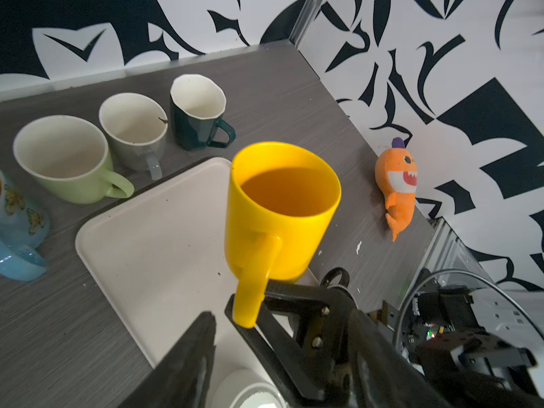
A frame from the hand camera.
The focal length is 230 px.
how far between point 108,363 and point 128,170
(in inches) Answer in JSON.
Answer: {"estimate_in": 10.2}
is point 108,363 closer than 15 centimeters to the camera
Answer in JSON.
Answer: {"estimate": false}
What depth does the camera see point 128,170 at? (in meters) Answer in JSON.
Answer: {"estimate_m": 0.391}
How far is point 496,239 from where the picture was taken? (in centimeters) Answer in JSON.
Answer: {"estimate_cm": 62.8}
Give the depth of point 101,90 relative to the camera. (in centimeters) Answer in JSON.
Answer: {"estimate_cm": 41.8}
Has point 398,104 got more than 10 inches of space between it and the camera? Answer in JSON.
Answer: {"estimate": true}
